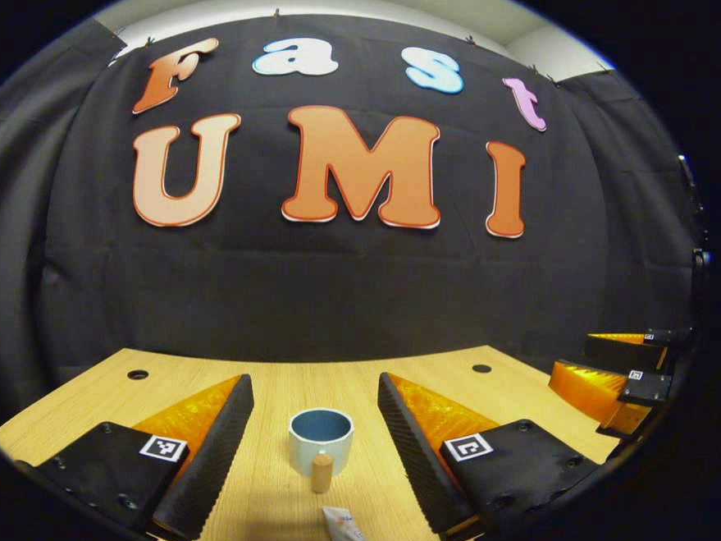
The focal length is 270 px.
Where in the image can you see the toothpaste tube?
(347,535)

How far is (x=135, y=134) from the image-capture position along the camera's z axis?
1.530 feet

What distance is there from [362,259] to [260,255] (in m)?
0.253

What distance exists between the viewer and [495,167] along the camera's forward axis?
68.9 centimetres

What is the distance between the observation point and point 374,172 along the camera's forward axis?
2.042ft

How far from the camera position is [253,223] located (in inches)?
23.25

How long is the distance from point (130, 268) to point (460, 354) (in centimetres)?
101.1

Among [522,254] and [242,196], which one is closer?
[242,196]

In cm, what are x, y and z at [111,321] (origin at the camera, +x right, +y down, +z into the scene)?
(-77.2, 18.5, 53.4)

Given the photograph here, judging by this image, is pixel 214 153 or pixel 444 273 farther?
pixel 444 273

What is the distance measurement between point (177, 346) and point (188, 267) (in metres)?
0.278

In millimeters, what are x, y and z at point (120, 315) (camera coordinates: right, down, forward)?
(-720, 159, 541)

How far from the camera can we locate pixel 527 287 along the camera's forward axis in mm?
776

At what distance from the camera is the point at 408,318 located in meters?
0.705

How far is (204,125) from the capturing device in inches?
20.35

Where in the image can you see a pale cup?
(320, 437)

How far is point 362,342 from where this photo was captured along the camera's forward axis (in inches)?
27.17

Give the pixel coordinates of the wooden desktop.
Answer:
(275, 506)

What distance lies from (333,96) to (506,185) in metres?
0.593
